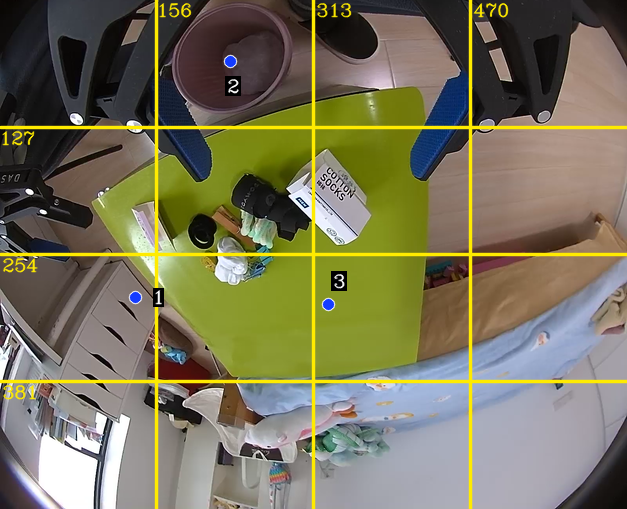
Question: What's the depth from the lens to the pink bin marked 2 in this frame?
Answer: 41.3 cm

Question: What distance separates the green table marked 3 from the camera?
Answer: 36.4 cm

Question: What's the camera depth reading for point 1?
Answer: 92.5 cm

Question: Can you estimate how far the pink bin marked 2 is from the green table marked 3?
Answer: 55.2 cm

